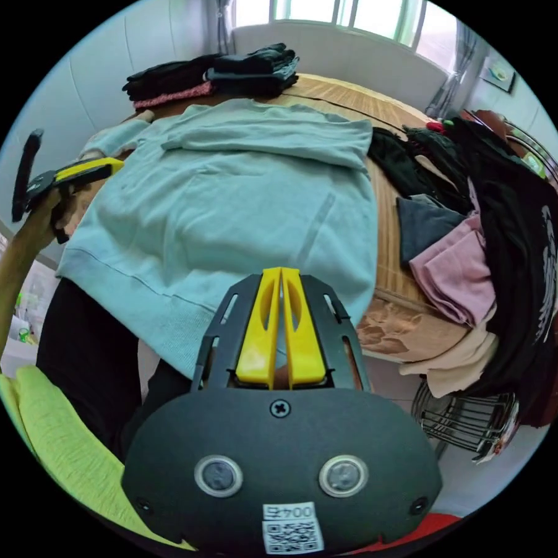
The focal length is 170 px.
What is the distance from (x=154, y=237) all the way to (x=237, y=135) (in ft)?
0.83

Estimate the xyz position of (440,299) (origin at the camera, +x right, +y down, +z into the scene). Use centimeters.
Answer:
(20.6, 2.7, 16.2)

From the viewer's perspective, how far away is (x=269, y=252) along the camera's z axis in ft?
0.62

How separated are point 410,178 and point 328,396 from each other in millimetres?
400

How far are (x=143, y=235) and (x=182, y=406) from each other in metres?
0.26

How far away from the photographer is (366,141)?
272 mm

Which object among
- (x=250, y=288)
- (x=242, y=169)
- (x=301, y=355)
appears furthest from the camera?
(x=242, y=169)

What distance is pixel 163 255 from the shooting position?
203 mm

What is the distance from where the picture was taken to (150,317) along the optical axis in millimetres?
163

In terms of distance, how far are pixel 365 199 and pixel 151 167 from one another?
395mm

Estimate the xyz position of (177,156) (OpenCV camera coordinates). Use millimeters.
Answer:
(-203, -241, 258)

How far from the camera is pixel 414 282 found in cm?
18.9

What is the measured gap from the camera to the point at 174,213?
206mm

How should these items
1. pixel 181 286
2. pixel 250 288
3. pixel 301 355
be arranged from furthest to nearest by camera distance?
pixel 181 286
pixel 250 288
pixel 301 355

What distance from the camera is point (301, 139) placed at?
0.27 metres

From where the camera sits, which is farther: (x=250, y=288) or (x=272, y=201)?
(x=272, y=201)

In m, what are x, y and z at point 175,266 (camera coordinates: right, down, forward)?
(-0.129, -0.015, 0.196)

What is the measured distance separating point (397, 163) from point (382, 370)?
0.75m

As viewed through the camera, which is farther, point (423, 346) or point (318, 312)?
point (423, 346)

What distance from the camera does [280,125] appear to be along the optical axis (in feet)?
0.98

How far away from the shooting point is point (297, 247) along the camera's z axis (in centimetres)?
18.8

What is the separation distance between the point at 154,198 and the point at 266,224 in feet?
0.64
